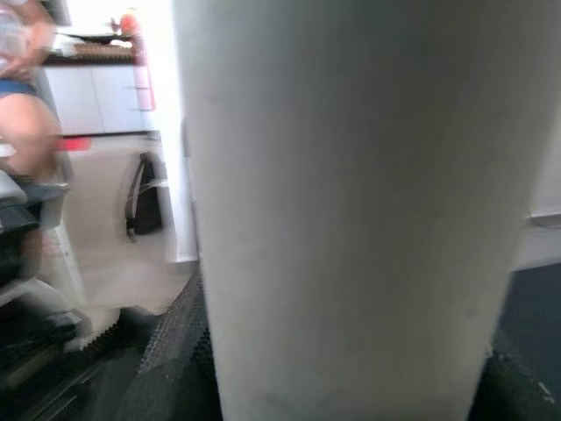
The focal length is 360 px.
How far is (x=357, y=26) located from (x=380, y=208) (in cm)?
2.2

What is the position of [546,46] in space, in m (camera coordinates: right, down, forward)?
(0.030, -0.018, 0.041)

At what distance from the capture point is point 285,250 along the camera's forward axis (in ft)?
0.164

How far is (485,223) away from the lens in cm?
4.8

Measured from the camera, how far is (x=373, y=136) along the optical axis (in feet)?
0.143

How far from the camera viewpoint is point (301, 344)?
2.16 inches

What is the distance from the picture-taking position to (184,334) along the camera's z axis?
64mm

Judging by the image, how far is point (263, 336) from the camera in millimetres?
56

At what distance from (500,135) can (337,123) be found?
0.066ft

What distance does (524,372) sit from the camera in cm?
6.4

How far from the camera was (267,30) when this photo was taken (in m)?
0.041

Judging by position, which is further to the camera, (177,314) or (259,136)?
(177,314)

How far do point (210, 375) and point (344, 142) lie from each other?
0.047m

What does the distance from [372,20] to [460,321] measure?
0.145ft

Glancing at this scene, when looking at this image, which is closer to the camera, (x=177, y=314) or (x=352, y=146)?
(x=352, y=146)

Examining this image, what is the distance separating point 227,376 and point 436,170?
0.156 feet

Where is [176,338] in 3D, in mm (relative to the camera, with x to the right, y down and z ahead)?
(-19, 24, 64)

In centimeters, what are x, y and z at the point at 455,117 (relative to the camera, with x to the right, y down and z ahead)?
(2.1, -1.1, 4.2)

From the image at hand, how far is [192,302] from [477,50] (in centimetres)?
6.2

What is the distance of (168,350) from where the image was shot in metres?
0.062
